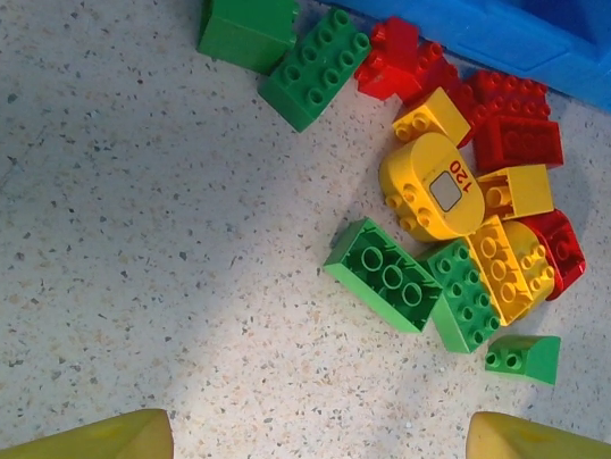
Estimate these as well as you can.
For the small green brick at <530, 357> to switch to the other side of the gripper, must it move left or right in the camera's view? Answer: left
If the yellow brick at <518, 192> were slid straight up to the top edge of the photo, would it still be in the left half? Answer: no
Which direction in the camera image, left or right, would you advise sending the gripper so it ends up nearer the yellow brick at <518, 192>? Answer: right
